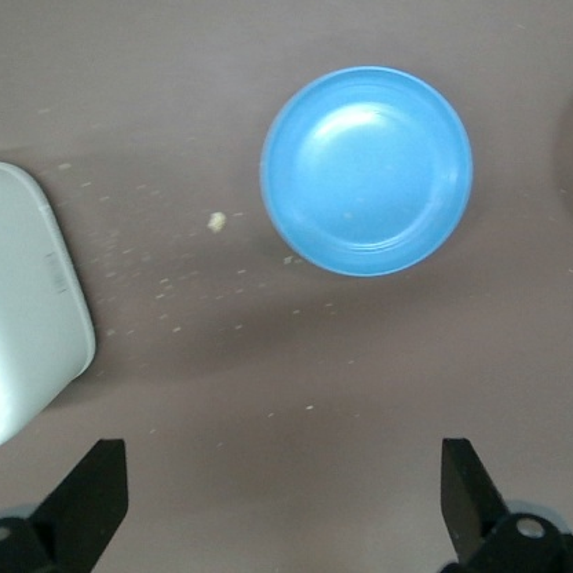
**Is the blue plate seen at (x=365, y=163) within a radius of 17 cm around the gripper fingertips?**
No.

